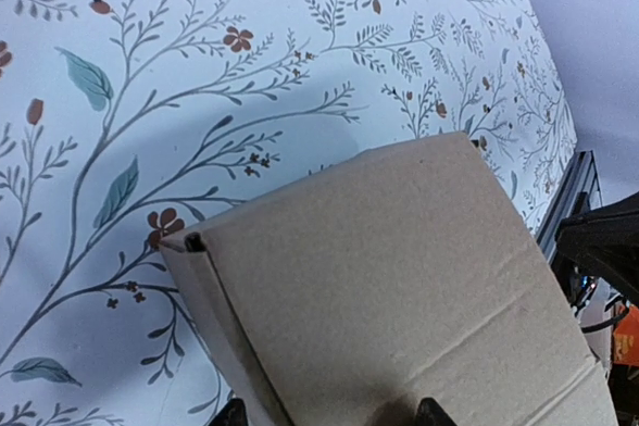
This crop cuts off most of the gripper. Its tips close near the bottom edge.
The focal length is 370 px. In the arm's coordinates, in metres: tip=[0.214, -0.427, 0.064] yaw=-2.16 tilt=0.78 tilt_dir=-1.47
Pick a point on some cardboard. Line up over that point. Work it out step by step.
Cardboard: at (385, 282)
Where the gripper would land: (331, 419)
Gap right in the image: about 0.013 m
Gap up in the image: about 0.039 m
Image right, in the arm's axes = (cos(yaw), sin(yaw)) = (cos(-2.16), sin(-2.16)) = (-0.556, -0.831)
Image up, in the arm's axes = (-sin(yaw), cos(yaw)) = (0.831, -0.556)
Move = gap right * image right + gap up * image up = 0.013 * (-0.556, -0.831) + 0.039 * (0.831, -0.556) = (0.025, -0.032) m
New position = tip + move = (0.214, -0.427) + (0.025, -0.032) = (0.239, -0.459) m
Length of the move = sqrt(0.025^2 + (-0.032)^2) = 0.041 m
Lined up before moving (within 0.02 m)? 0.041 >= 0.02, so no
